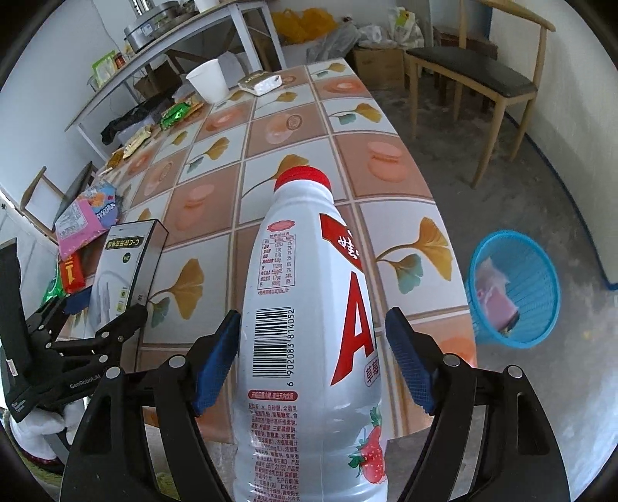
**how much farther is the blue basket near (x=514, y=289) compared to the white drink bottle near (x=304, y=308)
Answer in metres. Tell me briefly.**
The blue basket near (x=514, y=289) is farther by 0.367 m.

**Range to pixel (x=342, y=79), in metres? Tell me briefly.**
The camera is 0.310 m from pixel (x=342, y=79).

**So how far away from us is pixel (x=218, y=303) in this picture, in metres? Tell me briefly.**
0.158 m, roughly.

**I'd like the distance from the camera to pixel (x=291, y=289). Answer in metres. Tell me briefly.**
Close to 0.090 m.

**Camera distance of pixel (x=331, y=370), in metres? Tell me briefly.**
Approximately 0.074 m.

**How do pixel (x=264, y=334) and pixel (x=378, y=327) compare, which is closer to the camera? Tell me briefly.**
Pixel (x=264, y=334), it seems.

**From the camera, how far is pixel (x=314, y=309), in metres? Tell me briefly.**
I'd estimate 0.084 m.

